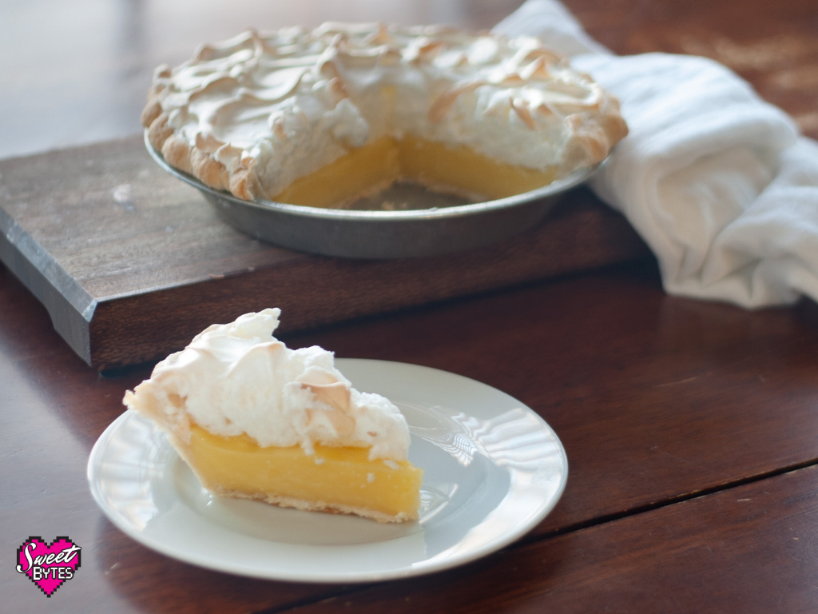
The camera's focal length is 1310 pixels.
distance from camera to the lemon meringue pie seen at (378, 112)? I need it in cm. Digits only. 77.2
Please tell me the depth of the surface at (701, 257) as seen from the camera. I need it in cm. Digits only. 71.1
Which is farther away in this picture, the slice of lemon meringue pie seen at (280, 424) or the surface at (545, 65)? surface at (545, 65)
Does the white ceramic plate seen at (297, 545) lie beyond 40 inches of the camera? nope
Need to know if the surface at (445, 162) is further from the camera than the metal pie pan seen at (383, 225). yep
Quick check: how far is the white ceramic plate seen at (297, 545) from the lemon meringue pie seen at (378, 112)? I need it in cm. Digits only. 35.2
